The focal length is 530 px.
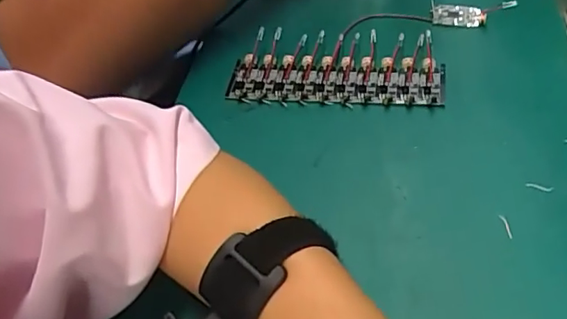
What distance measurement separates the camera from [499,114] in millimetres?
348

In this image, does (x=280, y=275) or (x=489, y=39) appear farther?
(x=489, y=39)

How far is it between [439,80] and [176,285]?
231mm

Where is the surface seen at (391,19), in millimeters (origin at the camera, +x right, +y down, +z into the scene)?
(93, -121, 448)

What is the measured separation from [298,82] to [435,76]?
104 mm

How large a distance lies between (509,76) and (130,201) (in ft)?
0.902

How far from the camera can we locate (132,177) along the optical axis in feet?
0.812

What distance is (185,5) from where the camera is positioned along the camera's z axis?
53.7 centimetres

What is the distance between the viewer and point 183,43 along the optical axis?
0.577 meters

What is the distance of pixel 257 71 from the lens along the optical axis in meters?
0.416

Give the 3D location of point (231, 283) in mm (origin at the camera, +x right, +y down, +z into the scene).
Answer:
(-21, 51, 225)

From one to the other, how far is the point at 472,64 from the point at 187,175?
243mm

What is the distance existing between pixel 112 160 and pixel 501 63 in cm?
28.5

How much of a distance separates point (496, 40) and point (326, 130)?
162mm

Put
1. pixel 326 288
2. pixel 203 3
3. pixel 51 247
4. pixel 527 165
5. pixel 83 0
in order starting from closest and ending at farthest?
1. pixel 326 288
2. pixel 51 247
3. pixel 527 165
4. pixel 203 3
5. pixel 83 0

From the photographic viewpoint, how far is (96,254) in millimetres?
230

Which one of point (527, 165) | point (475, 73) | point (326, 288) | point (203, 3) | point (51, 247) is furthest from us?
point (203, 3)

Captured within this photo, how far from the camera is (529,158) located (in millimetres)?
320

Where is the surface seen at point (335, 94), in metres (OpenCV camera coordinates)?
(0.039, -0.049, 0.391)

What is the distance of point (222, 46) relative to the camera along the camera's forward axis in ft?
1.828

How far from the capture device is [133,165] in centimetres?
24.8

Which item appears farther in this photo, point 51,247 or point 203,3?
point 203,3

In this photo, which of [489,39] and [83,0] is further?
[83,0]
